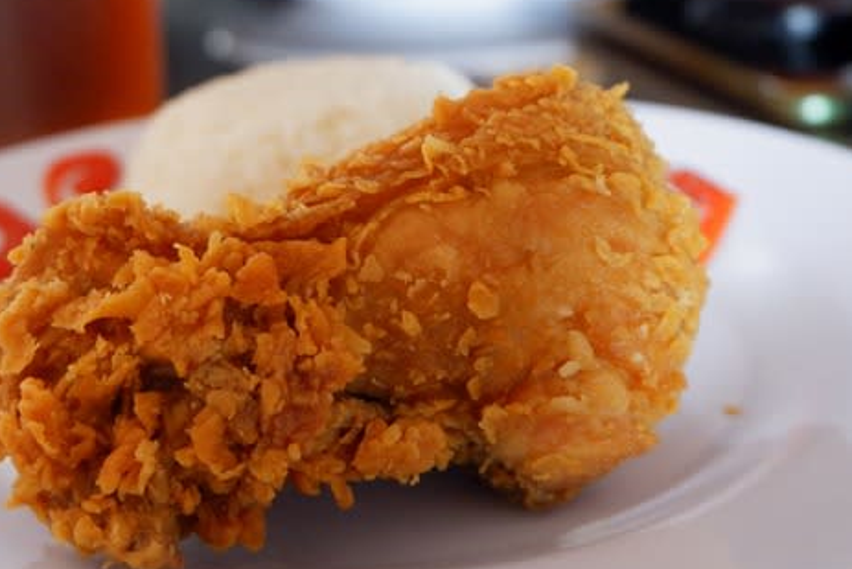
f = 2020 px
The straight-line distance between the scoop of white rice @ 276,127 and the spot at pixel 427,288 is 10.1 cm.
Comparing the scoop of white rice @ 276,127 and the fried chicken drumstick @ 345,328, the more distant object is the scoop of white rice.
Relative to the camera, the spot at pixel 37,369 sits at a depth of 36.1 cm.
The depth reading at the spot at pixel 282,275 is 36.4 cm.
